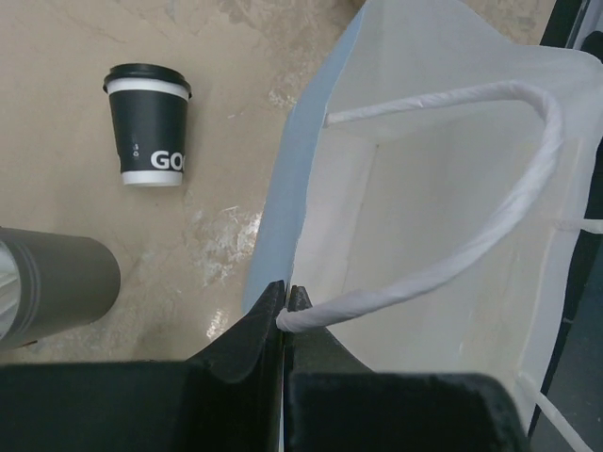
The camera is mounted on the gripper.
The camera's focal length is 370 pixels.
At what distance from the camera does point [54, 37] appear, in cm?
Approximately 45.1 centimeters.

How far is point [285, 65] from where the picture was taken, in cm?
45.9 centimeters from the camera.

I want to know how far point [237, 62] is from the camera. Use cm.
Maybe 45.7 centimeters.

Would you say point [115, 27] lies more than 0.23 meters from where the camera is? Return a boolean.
true

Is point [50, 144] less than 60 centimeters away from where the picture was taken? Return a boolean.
true

